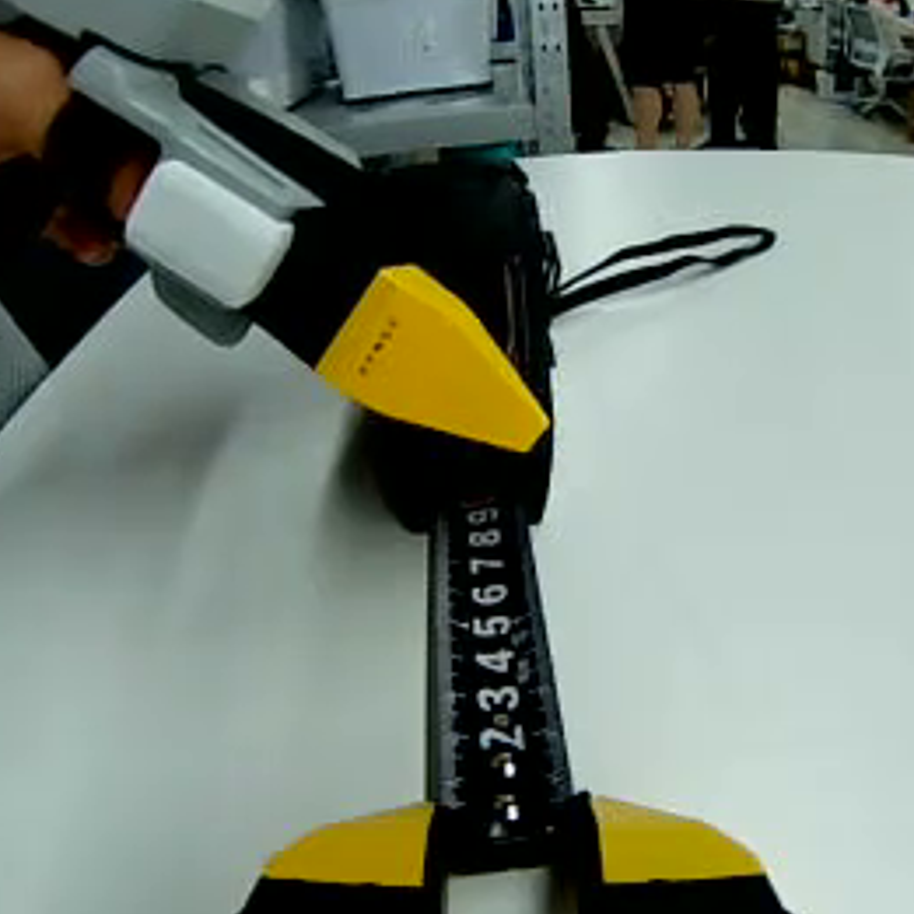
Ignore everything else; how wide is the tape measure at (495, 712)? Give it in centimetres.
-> 2.3 centimetres
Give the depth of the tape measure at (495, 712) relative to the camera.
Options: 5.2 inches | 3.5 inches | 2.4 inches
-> 5.2 inches
